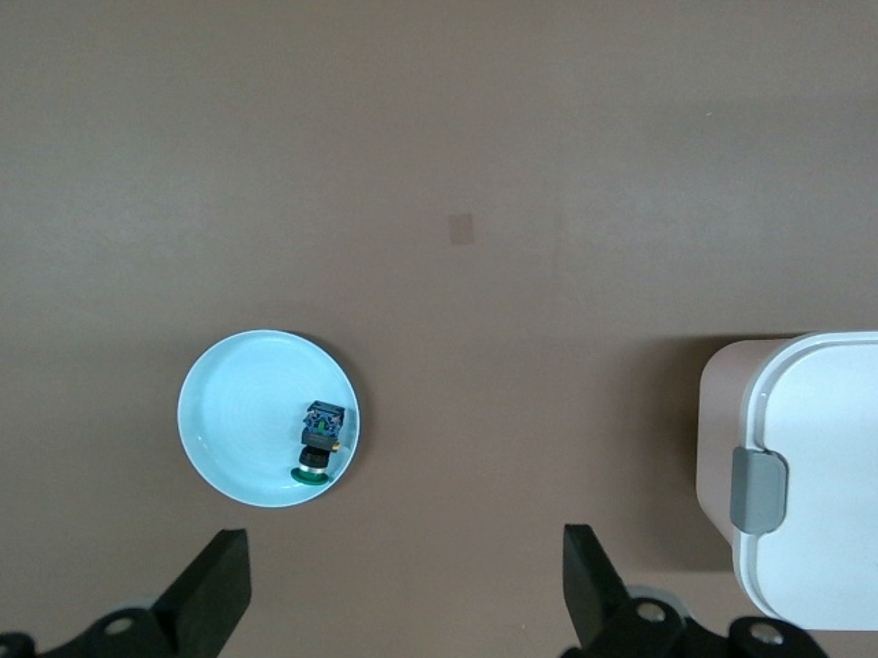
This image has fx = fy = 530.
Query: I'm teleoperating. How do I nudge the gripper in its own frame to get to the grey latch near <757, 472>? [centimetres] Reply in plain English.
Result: The fingertips will meet the grey latch near <757, 472> after a gripper-frame move of 24.4 cm to the right, 6.0 cm down and 22.5 cm forward.
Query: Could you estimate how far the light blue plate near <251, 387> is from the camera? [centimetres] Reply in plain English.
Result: The light blue plate near <251, 387> has a depth from the camera of 54.7 cm.
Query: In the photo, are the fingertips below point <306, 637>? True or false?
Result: False.
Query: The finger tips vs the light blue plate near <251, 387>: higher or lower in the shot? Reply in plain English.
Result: In the shot, the finger tips appear lower than the light blue plate near <251, 387>.
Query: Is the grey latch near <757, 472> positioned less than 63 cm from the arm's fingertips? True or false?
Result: true
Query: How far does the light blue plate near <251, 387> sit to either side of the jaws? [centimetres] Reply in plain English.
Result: Relative to the jaws, the side-to-side position of the light blue plate near <251, 387> is 18.8 cm to the left.
